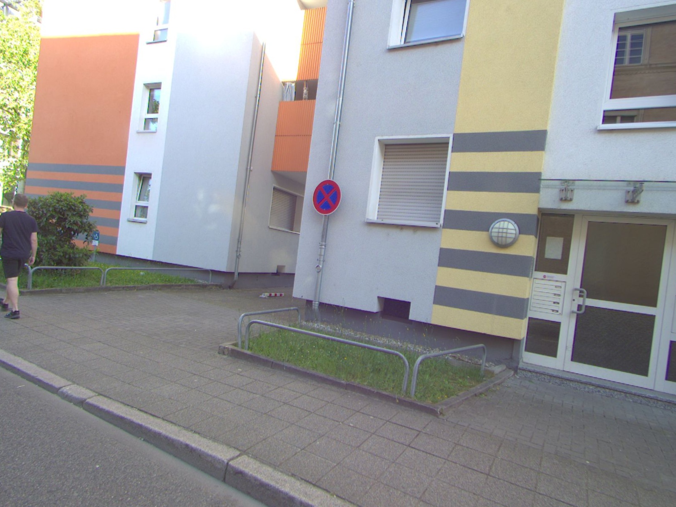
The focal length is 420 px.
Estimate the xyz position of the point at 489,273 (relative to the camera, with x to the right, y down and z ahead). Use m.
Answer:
(2.15, 0.28, 5.95)

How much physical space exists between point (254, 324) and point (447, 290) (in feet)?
11.2

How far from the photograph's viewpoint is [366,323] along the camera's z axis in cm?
703

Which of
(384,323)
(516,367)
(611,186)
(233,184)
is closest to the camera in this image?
(611,186)

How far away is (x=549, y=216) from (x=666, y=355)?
7.24ft

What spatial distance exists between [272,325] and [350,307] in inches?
51.7

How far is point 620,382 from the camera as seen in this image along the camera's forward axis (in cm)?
552

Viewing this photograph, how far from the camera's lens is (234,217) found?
11840mm

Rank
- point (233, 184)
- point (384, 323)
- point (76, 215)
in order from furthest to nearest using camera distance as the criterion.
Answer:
point (233, 184) > point (76, 215) > point (384, 323)

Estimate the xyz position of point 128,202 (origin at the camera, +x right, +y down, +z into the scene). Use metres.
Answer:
(-6.84, -1.59, 13.53)

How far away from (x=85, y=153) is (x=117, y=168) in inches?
70.4

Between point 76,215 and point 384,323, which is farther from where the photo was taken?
point 76,215

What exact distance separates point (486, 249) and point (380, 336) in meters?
2.17

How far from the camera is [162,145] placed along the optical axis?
13015 mm

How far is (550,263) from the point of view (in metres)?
6.02

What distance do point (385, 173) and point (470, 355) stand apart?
317cm

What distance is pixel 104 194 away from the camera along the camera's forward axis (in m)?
14.0

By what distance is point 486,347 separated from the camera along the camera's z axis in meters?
5.75

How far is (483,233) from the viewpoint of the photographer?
19.9ft

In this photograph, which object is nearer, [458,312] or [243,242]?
[458,312]

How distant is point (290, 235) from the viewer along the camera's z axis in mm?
14815

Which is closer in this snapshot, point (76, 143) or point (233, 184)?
point (233, 184)

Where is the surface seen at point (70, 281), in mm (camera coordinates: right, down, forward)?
(-5723, 580, 8799)
